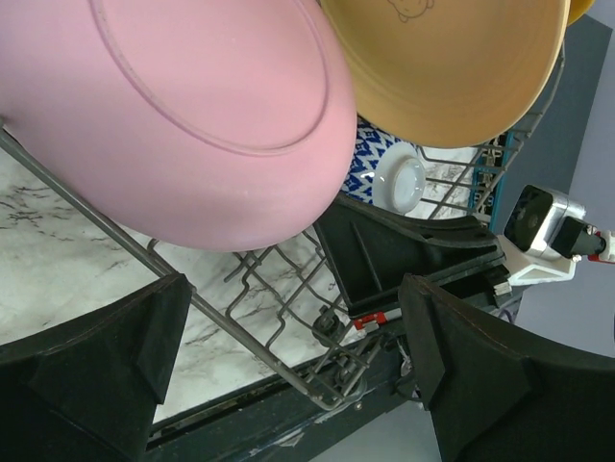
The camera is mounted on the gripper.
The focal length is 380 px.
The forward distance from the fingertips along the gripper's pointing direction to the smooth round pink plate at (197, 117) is 46 millimetres.
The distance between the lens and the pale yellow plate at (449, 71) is 230 millimetres.
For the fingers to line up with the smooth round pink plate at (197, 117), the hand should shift 37 millimetres to the left.
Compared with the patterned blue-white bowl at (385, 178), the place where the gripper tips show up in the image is lower.
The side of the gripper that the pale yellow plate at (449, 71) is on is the right.
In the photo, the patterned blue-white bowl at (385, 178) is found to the right of the gripper.
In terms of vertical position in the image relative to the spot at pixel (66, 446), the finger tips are further up.
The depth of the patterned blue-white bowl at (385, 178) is 311 millimetres.
